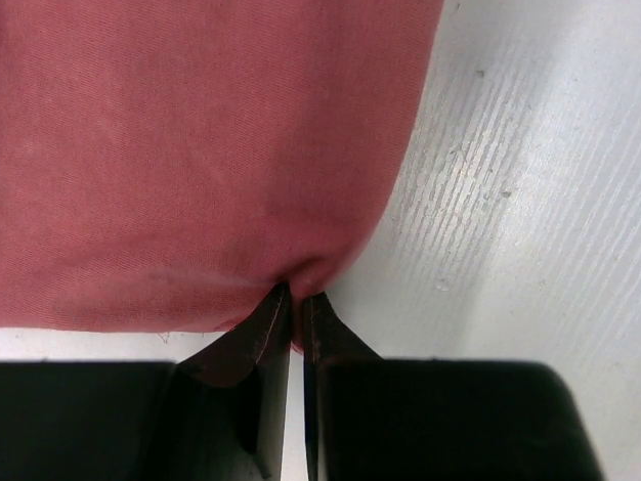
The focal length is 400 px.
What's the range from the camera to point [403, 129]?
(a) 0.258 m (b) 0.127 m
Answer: (b)
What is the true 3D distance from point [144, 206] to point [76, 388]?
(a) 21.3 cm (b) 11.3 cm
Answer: (b)
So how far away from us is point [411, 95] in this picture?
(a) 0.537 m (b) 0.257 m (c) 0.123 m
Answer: (c)
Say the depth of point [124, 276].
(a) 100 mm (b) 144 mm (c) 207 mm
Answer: (b)
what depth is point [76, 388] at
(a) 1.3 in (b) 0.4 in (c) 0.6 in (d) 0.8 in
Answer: (a)
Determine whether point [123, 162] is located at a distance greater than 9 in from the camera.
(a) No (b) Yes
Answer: (a)
